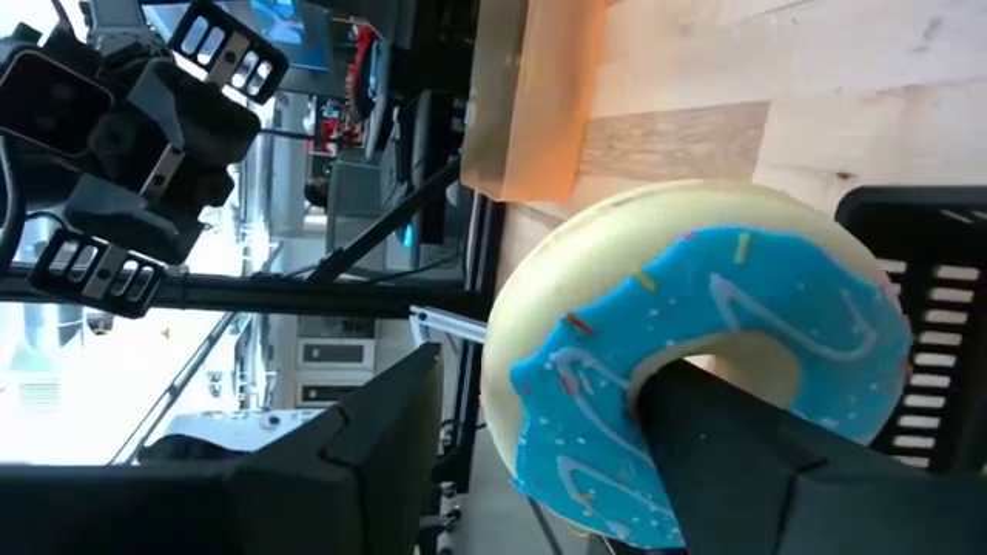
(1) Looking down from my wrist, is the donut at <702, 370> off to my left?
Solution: No
